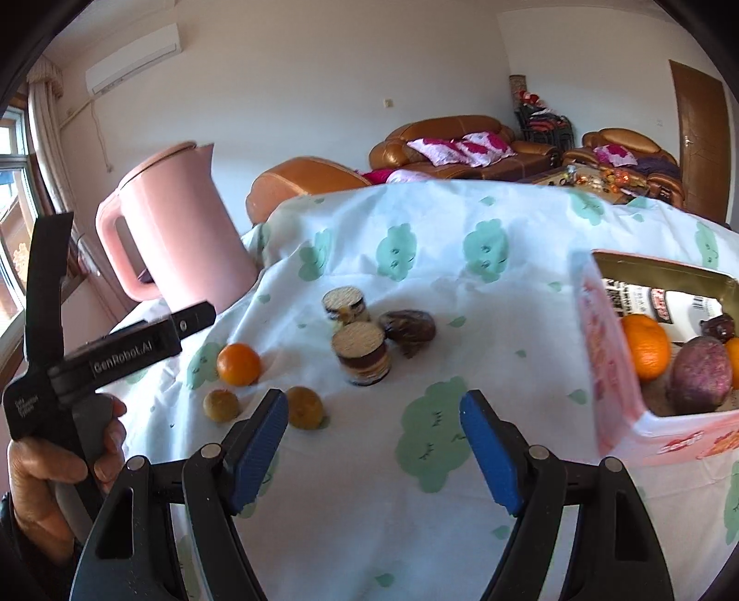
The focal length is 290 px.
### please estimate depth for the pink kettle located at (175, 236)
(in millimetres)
264

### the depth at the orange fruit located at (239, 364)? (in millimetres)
196

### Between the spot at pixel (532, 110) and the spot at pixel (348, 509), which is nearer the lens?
spot at pixel (348, 509)

